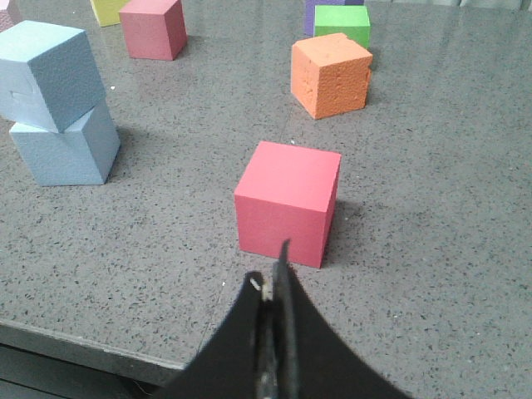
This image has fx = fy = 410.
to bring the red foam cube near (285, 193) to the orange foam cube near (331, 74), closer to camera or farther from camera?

farther

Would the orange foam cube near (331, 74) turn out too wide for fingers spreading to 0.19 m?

No.

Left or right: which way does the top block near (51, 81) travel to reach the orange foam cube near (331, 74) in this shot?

right

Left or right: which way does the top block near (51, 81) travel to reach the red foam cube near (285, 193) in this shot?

right

